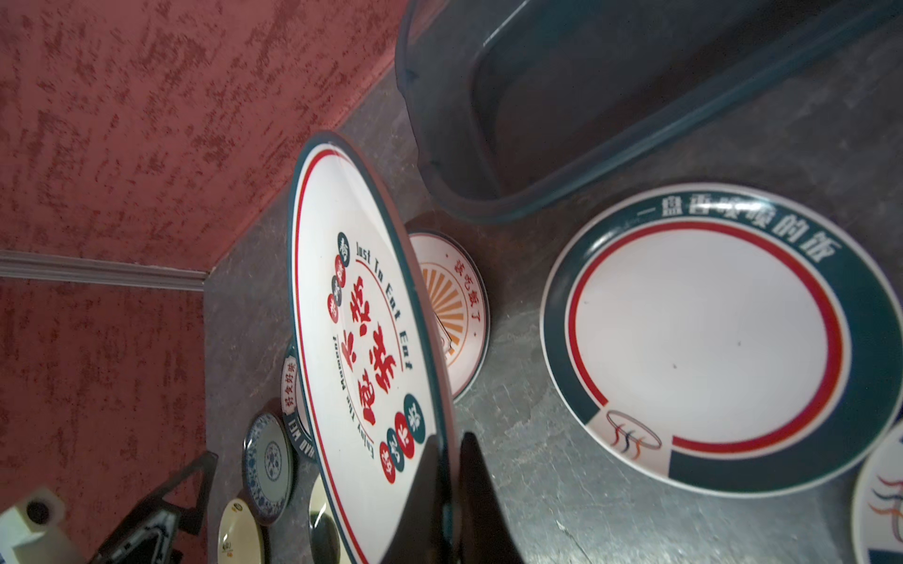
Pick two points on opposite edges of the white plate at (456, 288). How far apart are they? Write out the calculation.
True size ≈ 13.6 cm
Opposite edges: (439, 234), (477, 372)
Size in pixels = √((477 - 439)² + (372 - 234)²) = 143 px
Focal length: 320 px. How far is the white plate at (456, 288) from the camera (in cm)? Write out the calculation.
Depth = focal length × true size / size in pixels = 320 × 13.6 / 143 = 30.4 cm
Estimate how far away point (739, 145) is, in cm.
21.2
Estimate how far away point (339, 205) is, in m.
0.15
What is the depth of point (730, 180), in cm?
21.3
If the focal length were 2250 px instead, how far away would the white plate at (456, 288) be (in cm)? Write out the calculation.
Depth = focal length × true size / size in pixels = 2250 × 13.6 / 143 = 214.0 cm
